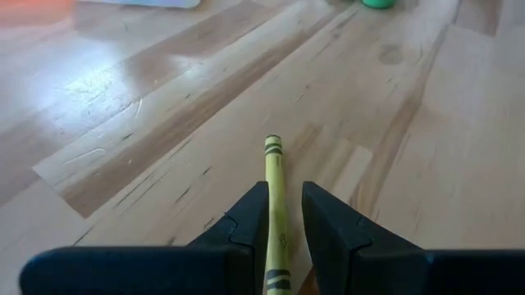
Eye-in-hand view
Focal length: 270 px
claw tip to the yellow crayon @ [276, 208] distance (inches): 0.4
